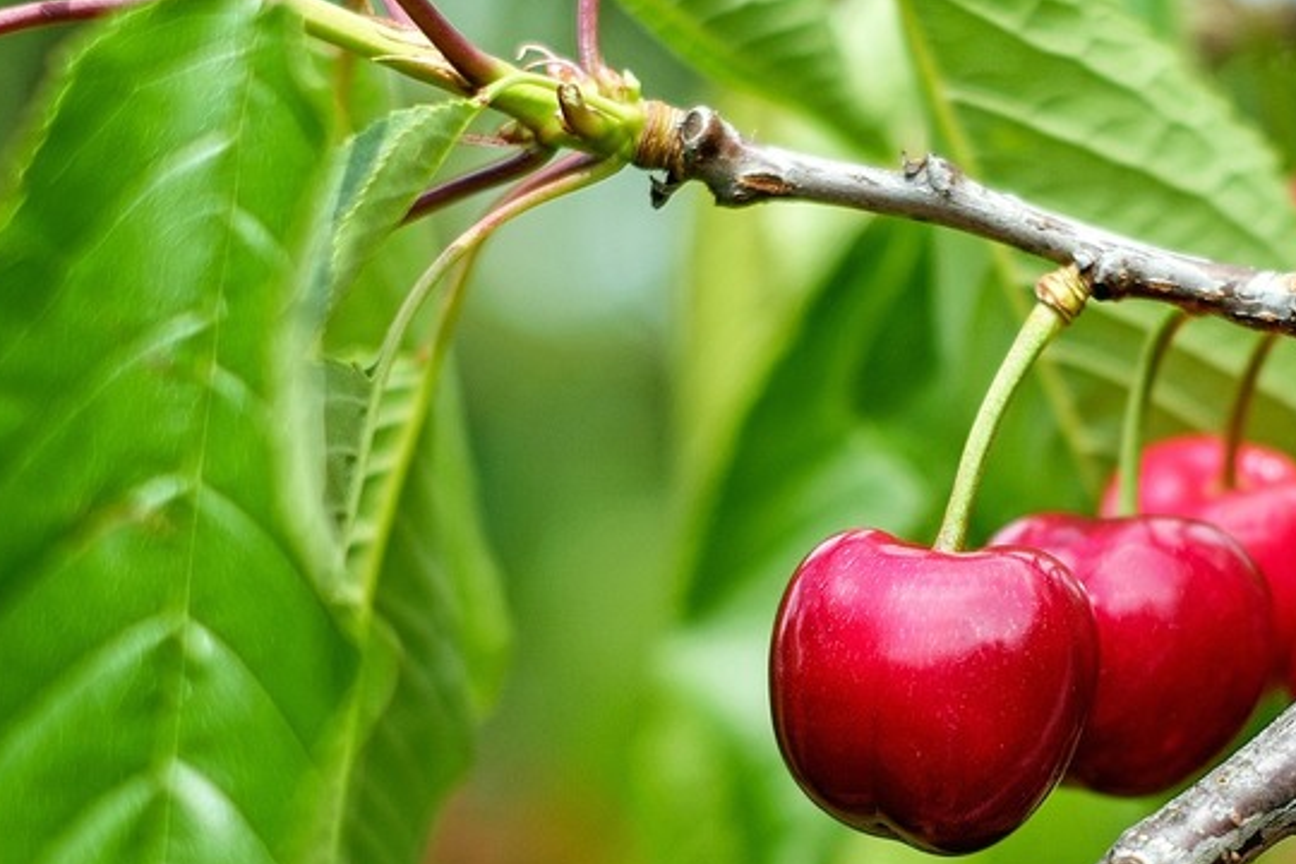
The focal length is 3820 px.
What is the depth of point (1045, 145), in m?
0.329
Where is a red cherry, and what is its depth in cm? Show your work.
Position in the image: (930, 685)
Edges: (769, 668), (1090, 704)
Size in the image = √((1090 - 769)² + (704 - 668)²) = 323 px
Real size ≈ 2.3 cm
Distance = focal length · real size / size in the image = 3820 · 2.3 / 323 = 27.2 cm
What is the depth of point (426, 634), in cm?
32.1
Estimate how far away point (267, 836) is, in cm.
23.1
